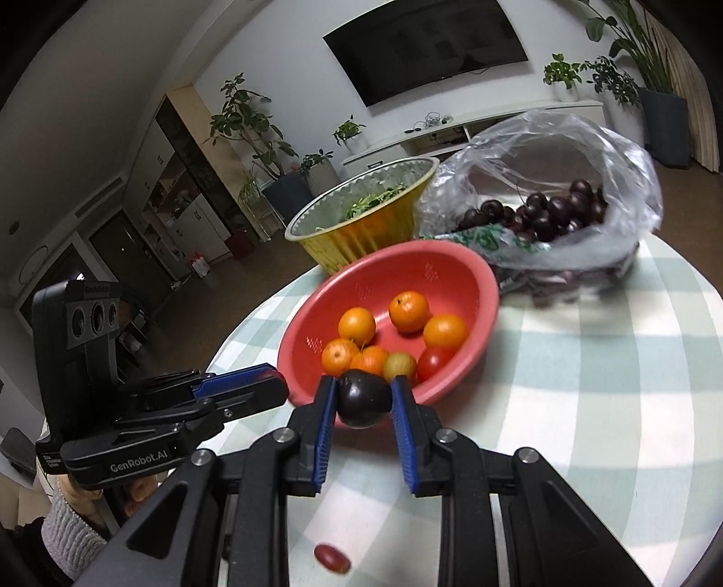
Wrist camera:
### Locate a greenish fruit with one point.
(399, 365)

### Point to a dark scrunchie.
This photo doesn't show any dark scrunchie.

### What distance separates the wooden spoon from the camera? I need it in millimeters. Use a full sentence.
I don't see the wooden spoon anywhere in the frame.

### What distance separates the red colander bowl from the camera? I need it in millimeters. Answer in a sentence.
The distance from the camera to the red colander bowl comes out to 214 millimeters.

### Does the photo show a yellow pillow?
no

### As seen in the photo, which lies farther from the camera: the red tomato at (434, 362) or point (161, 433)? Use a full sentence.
In this photo, of the red tomato at (434, 362) and point (161, 433), the more distant one is the red tomato at (434, 362).

